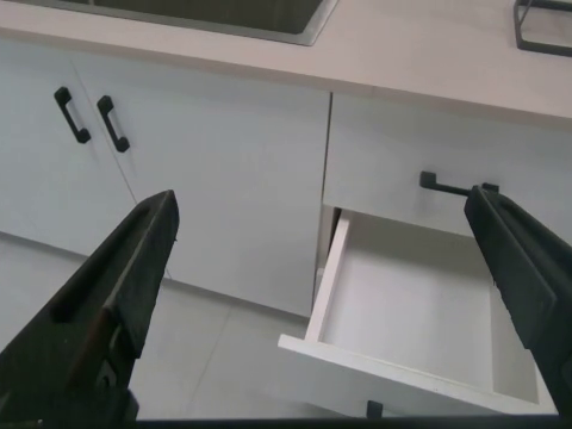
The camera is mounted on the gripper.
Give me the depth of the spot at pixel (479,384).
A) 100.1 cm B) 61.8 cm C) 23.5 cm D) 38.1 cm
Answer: B)
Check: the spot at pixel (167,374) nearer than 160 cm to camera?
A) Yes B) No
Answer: A)
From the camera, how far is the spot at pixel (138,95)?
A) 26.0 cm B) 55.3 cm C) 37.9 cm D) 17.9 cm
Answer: B)
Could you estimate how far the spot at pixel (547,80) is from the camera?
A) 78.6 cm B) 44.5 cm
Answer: B)
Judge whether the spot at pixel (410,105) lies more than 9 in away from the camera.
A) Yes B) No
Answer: A)
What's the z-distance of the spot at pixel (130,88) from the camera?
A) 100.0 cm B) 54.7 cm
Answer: B)
